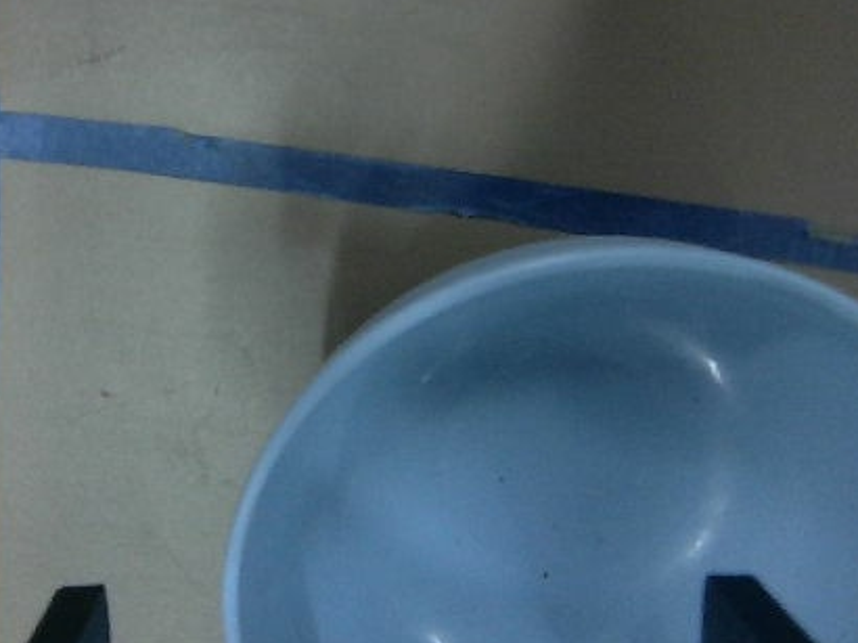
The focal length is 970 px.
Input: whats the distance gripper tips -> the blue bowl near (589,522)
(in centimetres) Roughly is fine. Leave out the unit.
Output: 7
